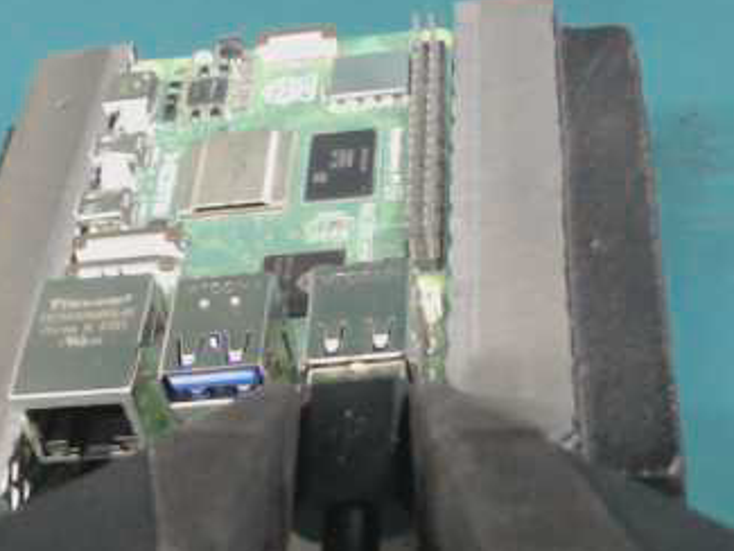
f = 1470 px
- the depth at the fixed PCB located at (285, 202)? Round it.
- 22 cm.
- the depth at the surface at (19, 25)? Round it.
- 39 cm.
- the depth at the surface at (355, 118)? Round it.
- 24 cm.
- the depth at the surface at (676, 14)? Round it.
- 34 cm.
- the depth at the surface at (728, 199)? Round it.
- 29 cm.
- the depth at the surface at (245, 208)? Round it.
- 22 cm.
